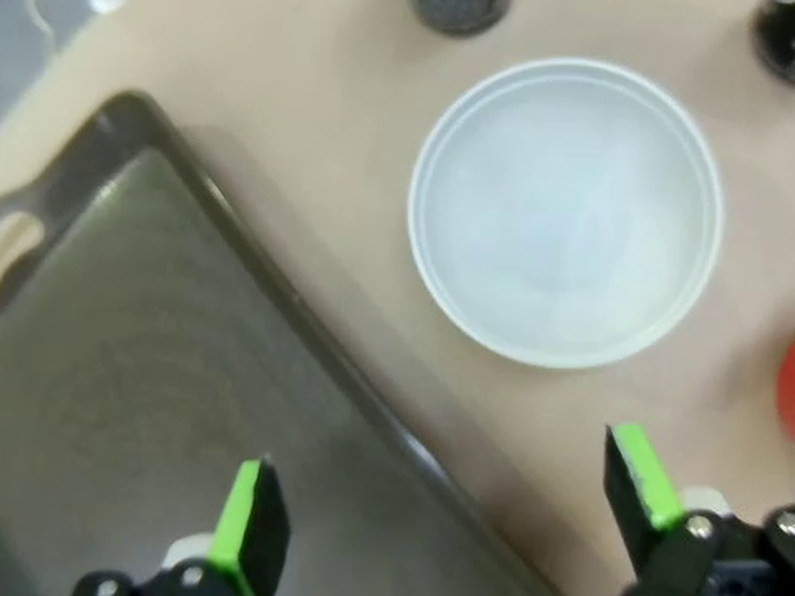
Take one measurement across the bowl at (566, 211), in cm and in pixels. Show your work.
Real size ≈ 11.3 cm
Opposite edges: (407, 213), (722, 213)
Size in the image = 722 - 407 = 315 px
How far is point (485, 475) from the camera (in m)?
0.238
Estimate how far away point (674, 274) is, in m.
0.215
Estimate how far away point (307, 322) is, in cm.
23.6
